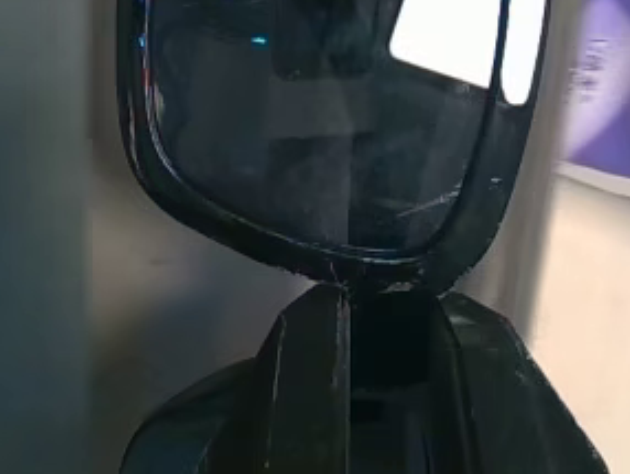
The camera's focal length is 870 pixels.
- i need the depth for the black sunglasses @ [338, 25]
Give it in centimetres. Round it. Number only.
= 11
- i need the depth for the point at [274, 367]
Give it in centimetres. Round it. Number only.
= 10
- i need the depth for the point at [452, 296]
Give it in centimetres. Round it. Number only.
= 12
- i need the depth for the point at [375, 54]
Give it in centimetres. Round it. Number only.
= 11
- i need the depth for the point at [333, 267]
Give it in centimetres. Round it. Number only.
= 12
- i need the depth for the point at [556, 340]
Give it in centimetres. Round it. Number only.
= 25
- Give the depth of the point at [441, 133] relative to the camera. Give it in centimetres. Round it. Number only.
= 11
